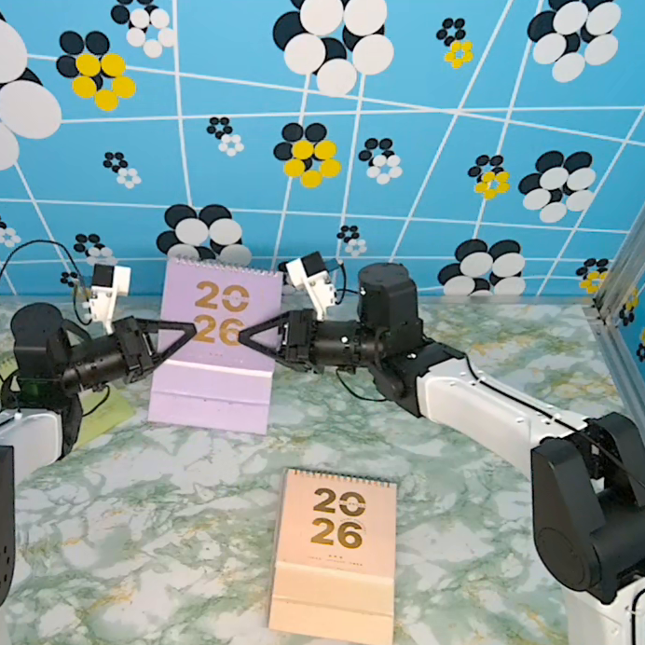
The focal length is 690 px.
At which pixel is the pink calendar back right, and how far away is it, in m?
(335, 547), 0.882 m
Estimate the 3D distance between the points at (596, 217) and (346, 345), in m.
0.59
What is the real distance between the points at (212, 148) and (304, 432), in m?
0.46
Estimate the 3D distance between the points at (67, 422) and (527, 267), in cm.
86.3
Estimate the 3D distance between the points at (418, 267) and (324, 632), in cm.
66.2
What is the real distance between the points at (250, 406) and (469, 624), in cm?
39.1
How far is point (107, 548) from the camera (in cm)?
93.9
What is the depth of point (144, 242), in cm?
118.2
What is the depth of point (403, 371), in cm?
73.7
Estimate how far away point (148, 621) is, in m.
0.88
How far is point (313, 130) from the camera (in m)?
1.02
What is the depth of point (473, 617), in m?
0.87
